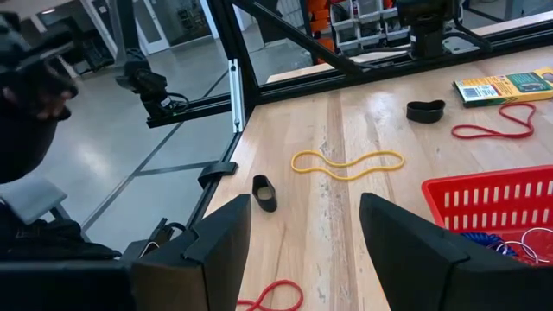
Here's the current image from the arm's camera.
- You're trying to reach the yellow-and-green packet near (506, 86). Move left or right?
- Right, judging by the image.
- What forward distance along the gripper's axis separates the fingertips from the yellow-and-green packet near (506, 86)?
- Estimated 30.4 cm.
